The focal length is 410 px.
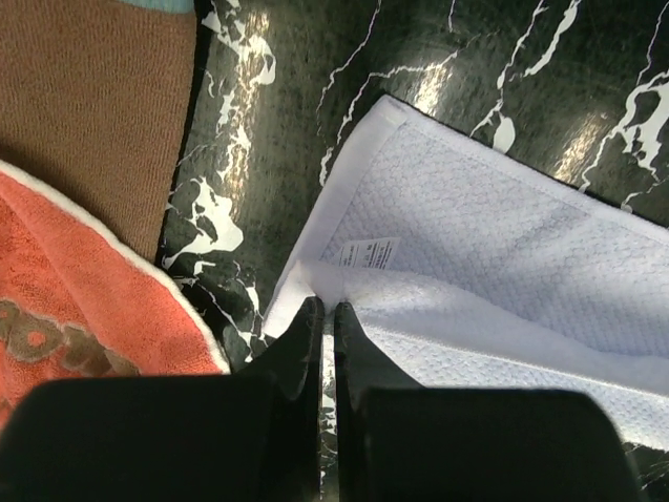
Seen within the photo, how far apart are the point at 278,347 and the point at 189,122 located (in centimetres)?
11.4

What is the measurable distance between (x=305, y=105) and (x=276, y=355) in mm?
108

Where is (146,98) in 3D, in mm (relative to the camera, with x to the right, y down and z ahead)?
(-68, -55, 148)

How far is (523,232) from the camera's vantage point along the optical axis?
186 millimetres

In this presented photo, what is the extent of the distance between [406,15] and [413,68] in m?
0.018

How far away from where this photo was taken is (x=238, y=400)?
1.27 inches

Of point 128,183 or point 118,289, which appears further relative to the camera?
point 118,289

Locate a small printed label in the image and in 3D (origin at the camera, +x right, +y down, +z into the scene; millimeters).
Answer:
[361, 252], at (13, 1, 189)

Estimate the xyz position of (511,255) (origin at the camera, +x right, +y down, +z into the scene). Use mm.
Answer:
(84, 2, 192)

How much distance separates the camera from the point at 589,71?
0.490ft

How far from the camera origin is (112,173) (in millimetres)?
169

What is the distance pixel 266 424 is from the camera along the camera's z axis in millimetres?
36

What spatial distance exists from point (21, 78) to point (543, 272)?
0.743 feet

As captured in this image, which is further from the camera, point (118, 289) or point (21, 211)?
point (118, 289)

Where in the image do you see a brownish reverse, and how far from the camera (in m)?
[88,114], 0.153 m

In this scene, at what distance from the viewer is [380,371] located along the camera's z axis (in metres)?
0.081

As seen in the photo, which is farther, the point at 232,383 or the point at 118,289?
the point at 118,289

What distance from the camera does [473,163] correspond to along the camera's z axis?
0.170 meters

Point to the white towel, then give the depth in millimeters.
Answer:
[493, 225], 184 millimeters

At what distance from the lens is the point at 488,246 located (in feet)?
0.622
